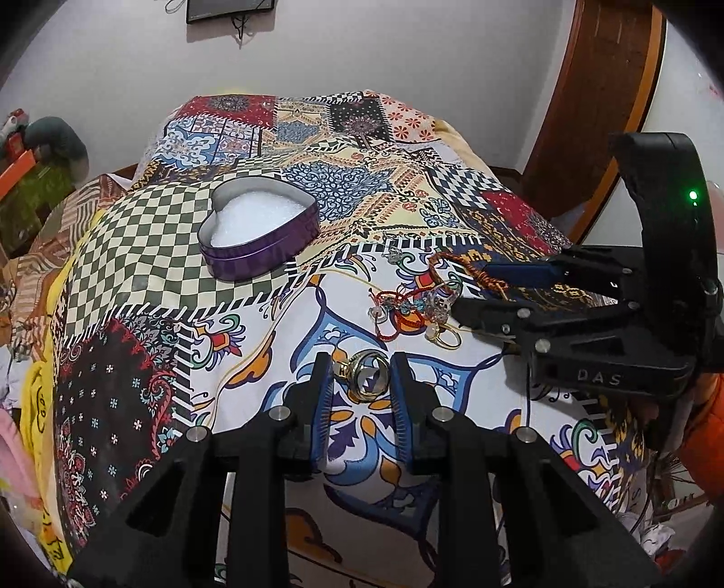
What's the z-distance of the purple heart-shaped tin located at x=260, y=258 from the camera (millimetres)? Tell me briefly.
Roughly 194mm.
how far is it the purple heart-shaped tin located at x=260, y=258 to the spot at x=232, y=434
(in millimetres) Tell me briefly.
Estimated: 145mm.
For the spot at x=145, y=250 and the spot at x=269, y=366, which is farther from the camera? Answer in a sentence.
The spot at x=145, y=250 is further away.
hey which is further back, the spot at x=232, y=434 or the spot at x=273, y=267
Answer in a sentence.
The spot at x=273, y=267 is deeper.
Say the depth of the spot at x=411, y=477. (in millimetres) Tell me briefly.
Estimated at 85mm.
How far into the scene is the spot at x=373, y=218, counting from the camera (millimetres)? Answer in a sentence.
It's about 214mm away.
Camera-to-spot at x=487, y=222 range (millimetres)? Tell me briefly.
About 289mm from the camera.
